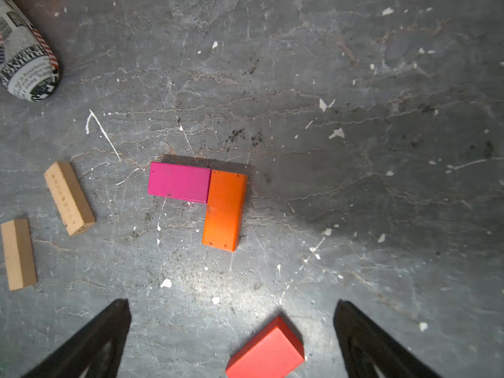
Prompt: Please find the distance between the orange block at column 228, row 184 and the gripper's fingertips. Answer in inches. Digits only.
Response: 3.8

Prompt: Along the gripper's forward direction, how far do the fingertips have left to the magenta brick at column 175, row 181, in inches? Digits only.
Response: 4.3

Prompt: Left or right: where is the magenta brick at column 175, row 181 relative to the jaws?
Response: left

